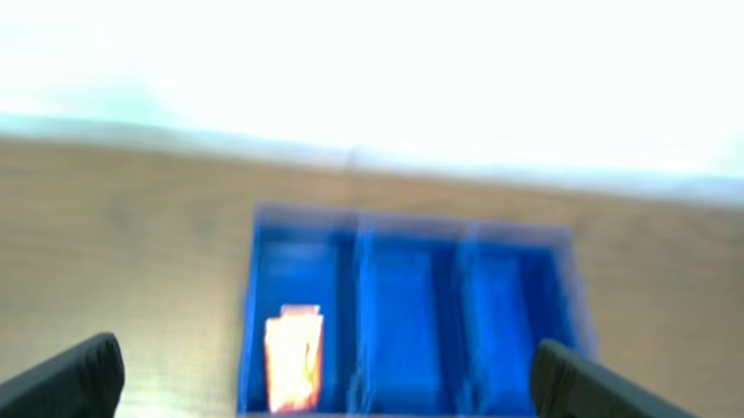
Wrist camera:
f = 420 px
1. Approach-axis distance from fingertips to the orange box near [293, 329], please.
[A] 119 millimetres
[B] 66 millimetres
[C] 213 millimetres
C
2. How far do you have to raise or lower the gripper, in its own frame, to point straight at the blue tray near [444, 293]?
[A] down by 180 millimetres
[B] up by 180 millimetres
A
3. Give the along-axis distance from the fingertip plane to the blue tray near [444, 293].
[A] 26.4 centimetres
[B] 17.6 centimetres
A
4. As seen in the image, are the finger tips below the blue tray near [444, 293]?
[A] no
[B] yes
B
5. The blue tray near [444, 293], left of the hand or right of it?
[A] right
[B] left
A
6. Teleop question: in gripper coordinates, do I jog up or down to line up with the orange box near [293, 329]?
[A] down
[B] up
A
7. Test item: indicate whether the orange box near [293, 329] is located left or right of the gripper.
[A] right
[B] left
B
